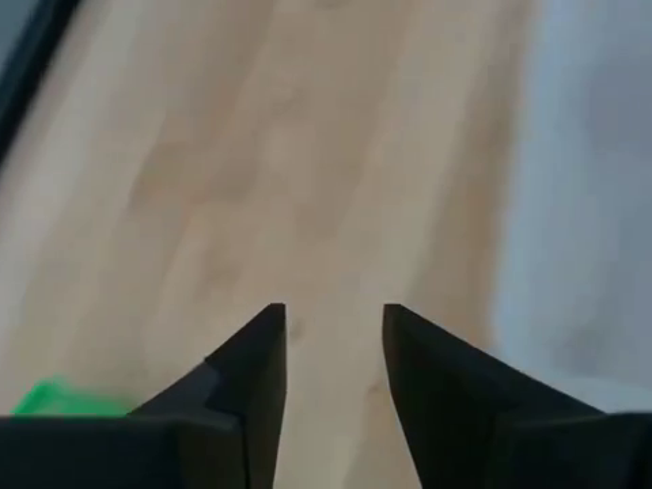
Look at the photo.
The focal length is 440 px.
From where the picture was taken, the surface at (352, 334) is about 23.7 centimeters away.
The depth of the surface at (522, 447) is 5.3 centimeters.
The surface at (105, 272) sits 27.3 centimeters from the camera.
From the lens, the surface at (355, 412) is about 22.8 centimeters away.
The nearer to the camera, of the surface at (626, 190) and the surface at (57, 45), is the surface at (626, 190).
